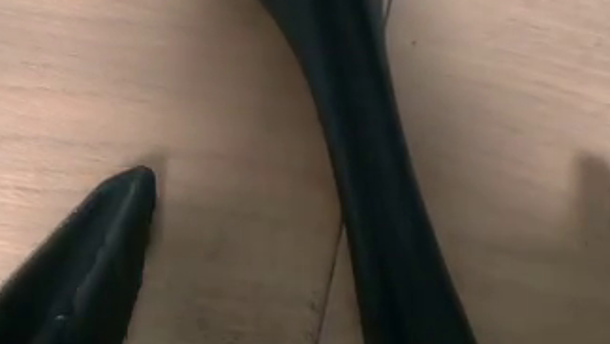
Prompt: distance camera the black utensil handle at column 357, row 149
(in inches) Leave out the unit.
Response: 5.2

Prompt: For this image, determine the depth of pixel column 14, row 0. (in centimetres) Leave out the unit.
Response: 15.8

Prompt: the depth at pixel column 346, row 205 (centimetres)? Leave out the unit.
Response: 13.2

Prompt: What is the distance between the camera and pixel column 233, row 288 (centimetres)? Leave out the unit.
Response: 13.7

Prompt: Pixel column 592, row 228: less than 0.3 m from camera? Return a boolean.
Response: True

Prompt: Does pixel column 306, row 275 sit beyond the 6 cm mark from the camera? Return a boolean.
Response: True

